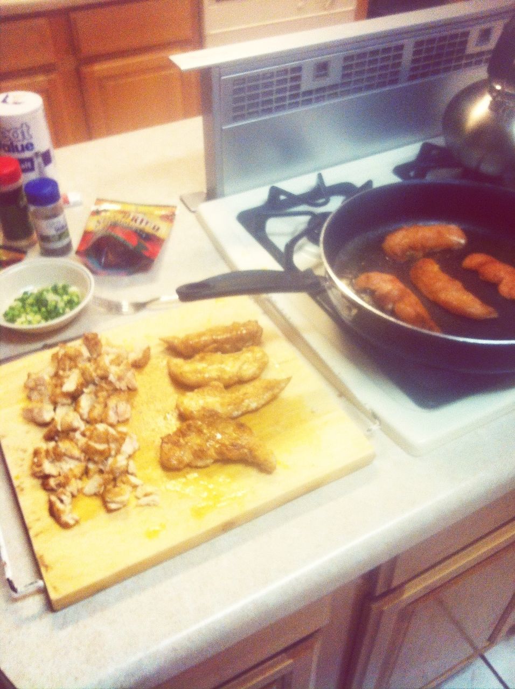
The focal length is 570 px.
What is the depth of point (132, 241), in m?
0.811
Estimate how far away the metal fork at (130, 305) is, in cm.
76.2
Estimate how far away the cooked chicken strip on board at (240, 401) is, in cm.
62.1
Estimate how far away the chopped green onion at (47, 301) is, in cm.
73.6
